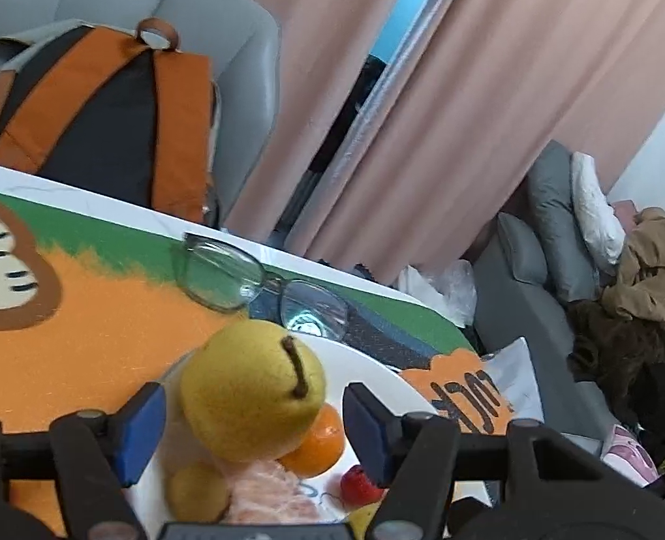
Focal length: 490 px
distance from the spot at (429, 244) to the spot at (618, 304) (m)? Digits only.
0.83
Pick the nearer of the spot at (618, 304) and the spot at (431, 249).
spot at (618, 304)
farther from camera: the spot at (209, 296) or the spot at (42, 31)?
spot at (42, 31)
Measure the spot at (348, 40) to the spot at (431, 249), straight line. In m, please. Digits only.
0.96
How far does the camera sit from the spot at (429, 244) (m)? Digits only.
1.99
depth check: the spot at (202, 506) vs the spot at (348, 40), which is farther
spot at (348, 40)
Not the pixel distance, the real one: how far is the spot at (42, 31) from the spot at (209, 296) (m)? Digits only.
0.50
